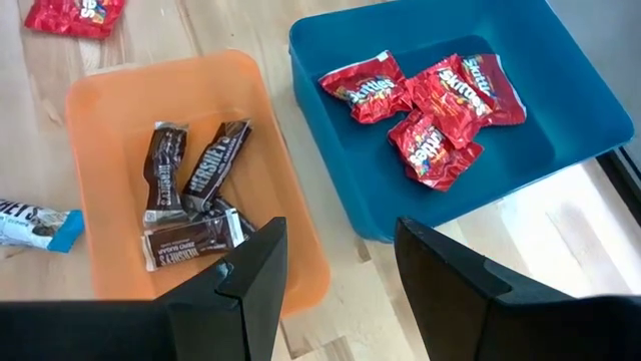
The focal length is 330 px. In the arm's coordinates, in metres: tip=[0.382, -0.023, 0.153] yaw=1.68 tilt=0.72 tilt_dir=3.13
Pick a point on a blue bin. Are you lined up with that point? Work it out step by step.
Blue bin: pixel (577, 125)
Spot straight below the gripper: (321, 264)
Error right in the picture ≈ 0.253 m
Error up in the picture ≈ 0.135 m
Picture right, in the arm's axes = (cos(yaw), sin(yaw)) = (cos(1.68), sin(1.68)) = (-0.109, 0.994)
Picture up, in the arm's axes = (-sin(yaw), cos(yaw)) = (-0.994, -0.109)
Move = error right * picture right + error up * picture up = 0.253 * (-0.109, 0.994) + 0.135 * (-0.994, -0.109) = (-0.162, 0.237) m
New position = tip + move = (0.382, -0.023) + (-0.162, 0.237) = (0.220, 0.214) m
Length of the move = sqrt((-0.162)^2 + 0.237^2) = 0.287 m
Lined up (within 0.02 m)? 0.287 >= 0.02, so no
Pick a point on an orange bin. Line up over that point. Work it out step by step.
Orange bin: pixel (201, 91)
Spot straight below the gripper: (321, 264)
Error right in the picture ≈ -0.094 m
Error up in the picture ≈ 0.136 m
Picture right, in the arm's axes = (cos(yaw), sin(yaw)) = (cos(1.68), sin(1.68)) = (-0.109, 0.994)
Picture up, in the arm's axes = (-sin(yaw), cos(yaw)) = (-0.994, -0.109)
Move = error right * picture right + error up * picture up = -0.094 * (-0.109, 0.994) + 0.136 * (-0.994, -0.109) = (-0.125, -0.108) m
New position = tip + move = (0.382, -0.023) + (-0.125, -0.108) = (0.257, -0.131) m
Length of the move = sqrt((-0.125)^2 + (-0.108)^2) = 0.165 m
Lined up before moving (within 0.02 m)? 0.165 >= 0.02, so no
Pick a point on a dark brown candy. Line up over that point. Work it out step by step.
Dark brown candy: pixel (214, 163)
Spot straight below the gripper: (321, 264)
Error right in the picture ≈ -0.081 m
Error up in the picture ≈ 0.080 m
Picture right, in the arm's axes = (cos(yaw), sin(yaw)) = (cos(1.68), sin(1.68)) = (-0.109, 0.994)
Picture up, in the arm's axes = (-sin(yaw), cos(yaw)) = (-0.994, -0.109)
Move = error right * picture right + error up * picture up = -0.081 * (-0.109, 0.994) + 0.080 * (-0.994, -0.109) = (-0.071, -0.089) m
New position = tip + move = (0.382, -0.023) + (-0.071, -0.089) = (0.311, -0.112) m
Length of the move = sqrt((-0.071)^2 + (-0.089)^2) = 0.114 m
Lined up before moving (within 0.02 m)? 0.114 >= 0.02, so no
